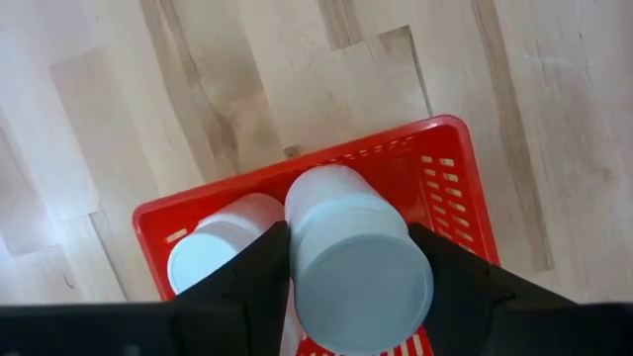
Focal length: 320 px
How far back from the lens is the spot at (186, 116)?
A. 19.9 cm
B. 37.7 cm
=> A.
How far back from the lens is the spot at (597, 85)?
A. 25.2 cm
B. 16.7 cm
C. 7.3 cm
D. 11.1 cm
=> B.
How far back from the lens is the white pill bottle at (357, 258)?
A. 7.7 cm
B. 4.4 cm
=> A.
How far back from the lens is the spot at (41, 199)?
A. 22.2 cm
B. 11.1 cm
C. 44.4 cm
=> A.
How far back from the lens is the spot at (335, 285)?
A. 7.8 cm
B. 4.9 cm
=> A.
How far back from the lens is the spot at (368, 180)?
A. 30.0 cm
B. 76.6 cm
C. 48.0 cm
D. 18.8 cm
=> D.
